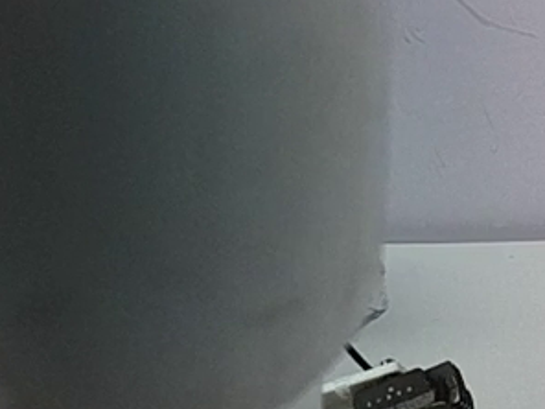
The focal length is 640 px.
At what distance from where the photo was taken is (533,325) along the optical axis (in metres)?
0.619

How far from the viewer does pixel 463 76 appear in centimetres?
67.5

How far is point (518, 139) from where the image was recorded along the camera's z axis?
707 mm

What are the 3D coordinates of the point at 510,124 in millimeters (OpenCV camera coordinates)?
(278, -89, 700)

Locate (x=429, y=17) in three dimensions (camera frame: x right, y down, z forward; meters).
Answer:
(0.170, -0.197, 0.645)

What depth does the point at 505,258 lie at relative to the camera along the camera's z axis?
0.723m

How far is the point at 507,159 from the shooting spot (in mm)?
721

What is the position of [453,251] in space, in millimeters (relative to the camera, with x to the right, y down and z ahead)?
(218, 58, 743)

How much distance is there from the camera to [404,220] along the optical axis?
0.773 m

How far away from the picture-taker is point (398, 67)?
0.677m

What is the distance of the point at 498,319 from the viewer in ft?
2.075

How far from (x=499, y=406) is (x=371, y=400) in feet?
1.034

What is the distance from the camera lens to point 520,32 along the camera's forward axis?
644 mm
